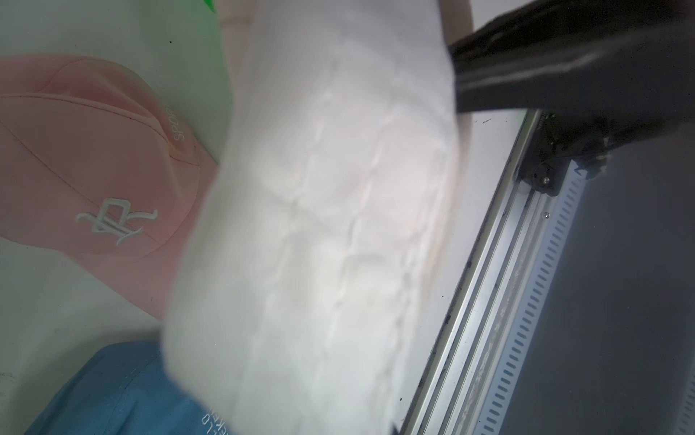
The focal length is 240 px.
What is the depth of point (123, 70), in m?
0.235
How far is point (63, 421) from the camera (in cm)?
18.7
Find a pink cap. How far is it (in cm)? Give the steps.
Location: (94, 169)
Edges: (56, 250), (125, 68)
Size in pixels = √((125 − 56)² + (250 − 68)²) = 195 px
Physical size ≈ 16.6 cm
Distance from the camera = focal length × physical size / size in pixels = 240 × 16.6 / 195 = 20.4 cm
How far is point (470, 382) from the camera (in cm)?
35.0
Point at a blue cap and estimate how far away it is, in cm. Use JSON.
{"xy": [112, 395], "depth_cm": 19.7}
